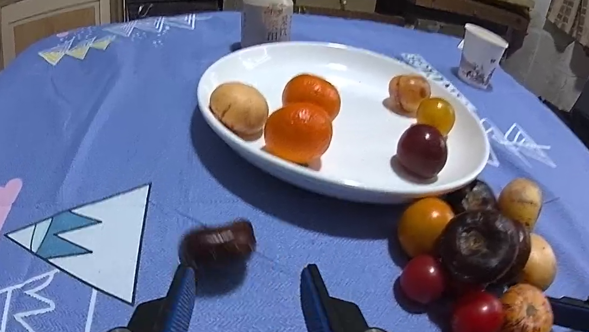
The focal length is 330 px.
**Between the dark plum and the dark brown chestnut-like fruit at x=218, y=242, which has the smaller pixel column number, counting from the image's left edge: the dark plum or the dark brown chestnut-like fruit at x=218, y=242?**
The dark brown chestnut-like fruit.

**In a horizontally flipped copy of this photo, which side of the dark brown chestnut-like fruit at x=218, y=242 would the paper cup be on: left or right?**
Left.

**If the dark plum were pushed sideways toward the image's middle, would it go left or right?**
Left.

